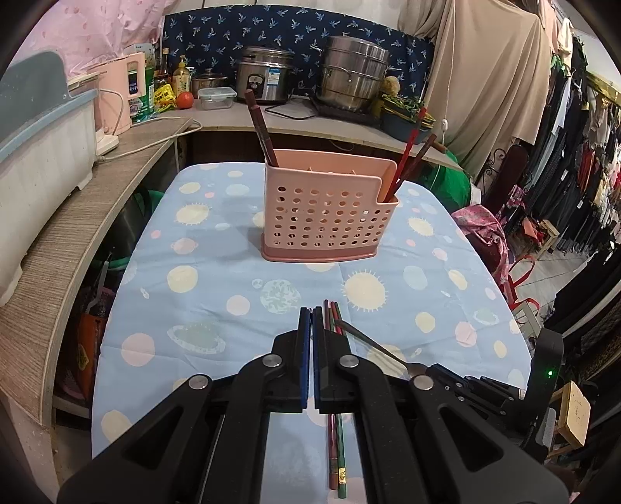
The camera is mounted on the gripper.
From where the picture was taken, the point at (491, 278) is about 0.403 meters away.
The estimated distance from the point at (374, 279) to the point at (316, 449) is 0.248 meters.
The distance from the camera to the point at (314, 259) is 0.352 meters.
